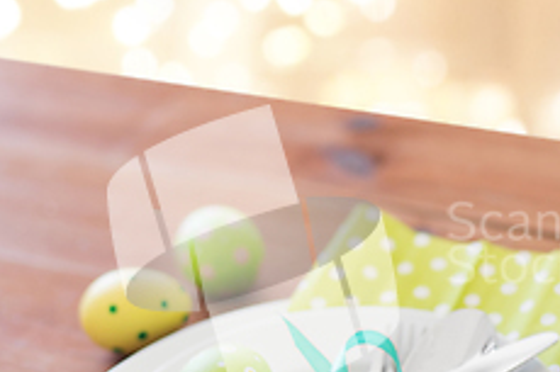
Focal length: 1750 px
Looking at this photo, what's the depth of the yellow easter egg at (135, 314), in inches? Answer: Roughly 36.1 in.
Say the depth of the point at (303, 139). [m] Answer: Around 1.157 m.
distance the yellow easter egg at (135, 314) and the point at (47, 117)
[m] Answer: Roughly 0.303 m.
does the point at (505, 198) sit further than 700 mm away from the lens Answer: Yes
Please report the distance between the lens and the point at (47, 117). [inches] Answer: That's 46.3 in.
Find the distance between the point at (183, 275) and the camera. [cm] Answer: The point at (183, 275) sits about 93.0 cm away.
